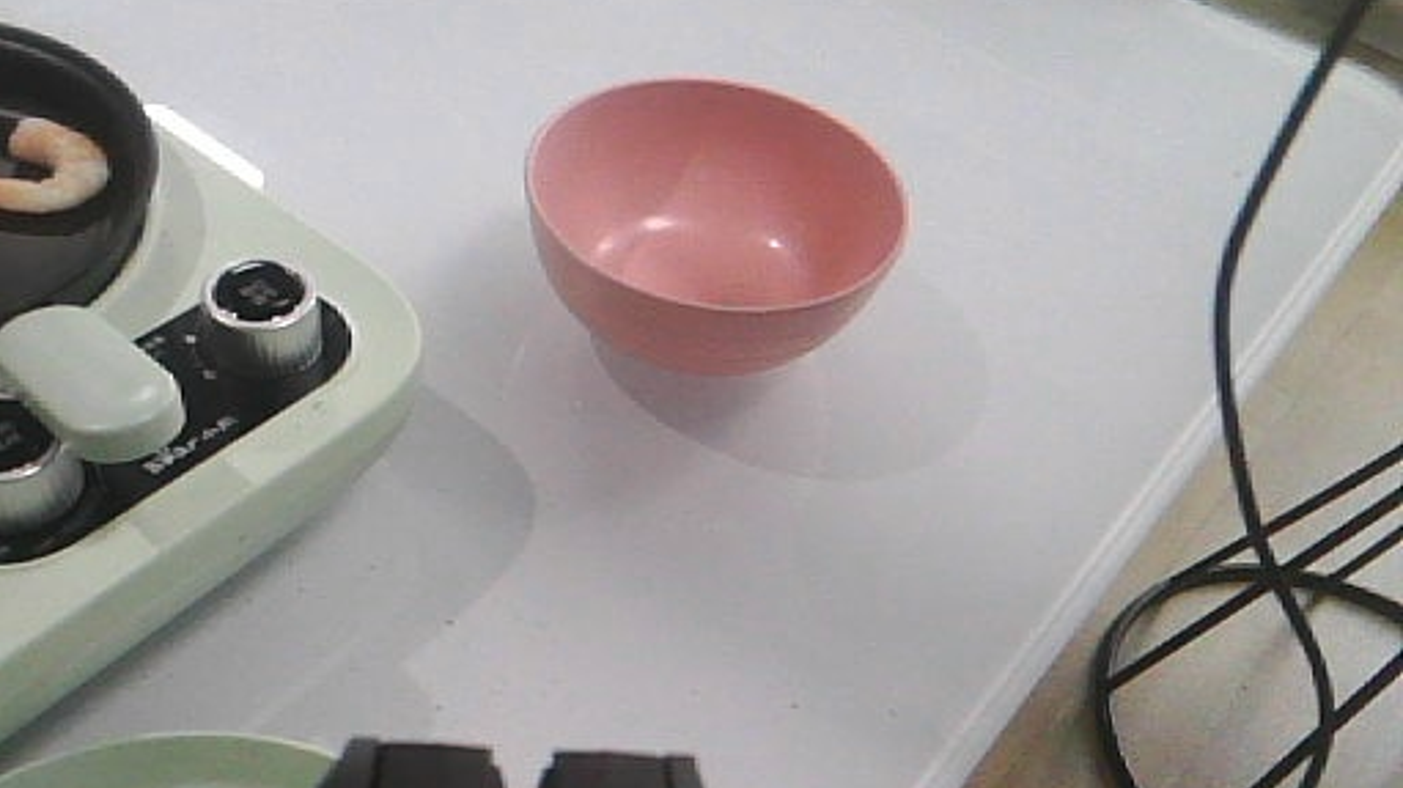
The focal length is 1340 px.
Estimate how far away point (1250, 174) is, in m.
0.610
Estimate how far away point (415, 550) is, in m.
0.432
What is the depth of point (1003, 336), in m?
0.524
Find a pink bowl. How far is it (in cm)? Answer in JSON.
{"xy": [717, 221], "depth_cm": 52.1}
